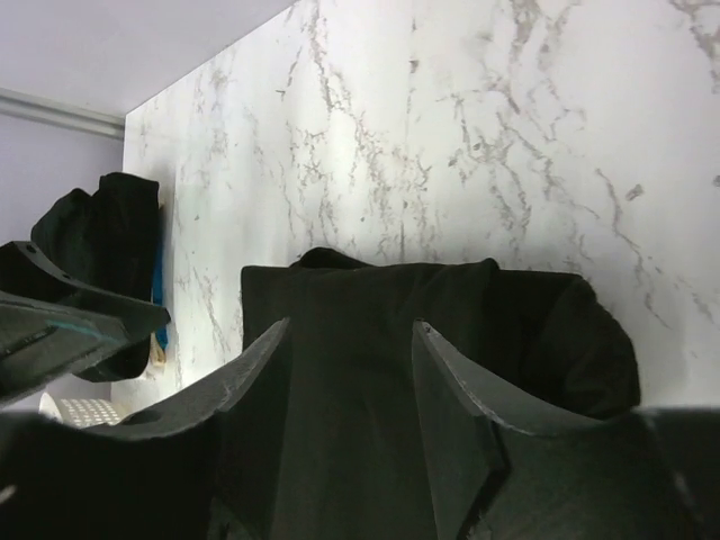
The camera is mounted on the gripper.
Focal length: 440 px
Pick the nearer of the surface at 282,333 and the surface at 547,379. the surface at 282,333
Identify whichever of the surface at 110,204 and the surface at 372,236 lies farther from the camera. the surface at 110,204
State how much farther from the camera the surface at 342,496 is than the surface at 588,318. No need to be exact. about 6 cm
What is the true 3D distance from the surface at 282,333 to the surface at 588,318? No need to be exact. about 12 cm
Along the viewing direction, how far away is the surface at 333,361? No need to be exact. about 24 cm
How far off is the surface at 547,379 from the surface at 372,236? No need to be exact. about 14 cm
